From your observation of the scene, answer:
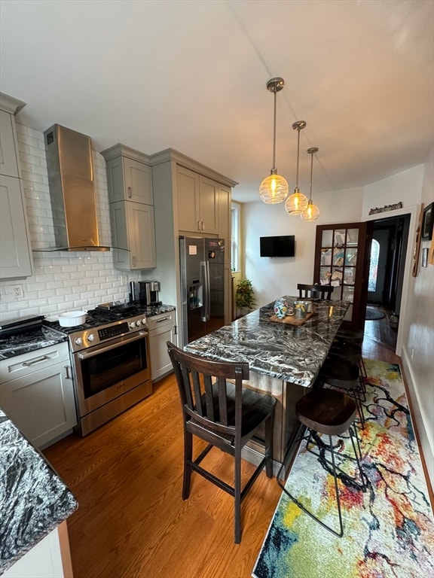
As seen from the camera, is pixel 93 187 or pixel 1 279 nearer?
pixel 1 279

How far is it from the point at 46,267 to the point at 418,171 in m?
4.81

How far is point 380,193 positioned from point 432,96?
7.73 feet

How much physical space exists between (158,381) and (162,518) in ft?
5.10

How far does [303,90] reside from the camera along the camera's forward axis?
5.78 feet

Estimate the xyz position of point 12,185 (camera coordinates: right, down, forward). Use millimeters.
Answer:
(-1597, -809, 1898)

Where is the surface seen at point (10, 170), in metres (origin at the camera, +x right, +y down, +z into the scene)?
(-1.59, -0.92, 1.88)

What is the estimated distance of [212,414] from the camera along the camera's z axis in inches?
51.4

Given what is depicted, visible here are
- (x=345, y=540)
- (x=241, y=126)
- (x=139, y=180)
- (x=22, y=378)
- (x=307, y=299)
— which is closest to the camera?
(x=345, y=540)

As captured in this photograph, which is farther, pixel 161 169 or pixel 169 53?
pixel 161 169

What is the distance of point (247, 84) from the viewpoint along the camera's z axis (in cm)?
168

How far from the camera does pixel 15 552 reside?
0.55m

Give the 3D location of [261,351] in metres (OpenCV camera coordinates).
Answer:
(0.29, 0.41, 1.60)

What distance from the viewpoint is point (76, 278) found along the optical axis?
2613 mm

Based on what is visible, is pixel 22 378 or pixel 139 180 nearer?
pixel 22 378

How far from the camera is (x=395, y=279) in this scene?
648cm

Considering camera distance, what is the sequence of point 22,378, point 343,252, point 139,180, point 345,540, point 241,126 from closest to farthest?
point 345,540 → point 22,378 → point 241,126 → point 139,180 → point 343,252

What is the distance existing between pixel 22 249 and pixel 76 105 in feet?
3.98

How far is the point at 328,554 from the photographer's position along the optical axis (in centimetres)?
126

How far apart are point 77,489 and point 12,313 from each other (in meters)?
1.54

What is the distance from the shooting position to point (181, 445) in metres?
2.01

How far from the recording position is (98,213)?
9.05 feet

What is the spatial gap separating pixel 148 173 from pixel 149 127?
28.3 inches
